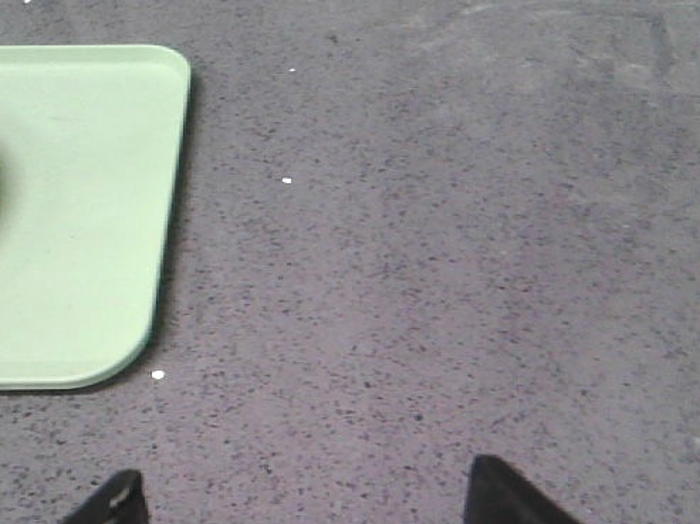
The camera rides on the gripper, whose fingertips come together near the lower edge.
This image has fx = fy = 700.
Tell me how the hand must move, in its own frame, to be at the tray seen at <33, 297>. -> You'd move 0.136 metres to the left, 0.037 metres down and 0.227 metres forward.
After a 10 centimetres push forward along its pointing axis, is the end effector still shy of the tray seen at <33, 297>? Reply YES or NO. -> YES
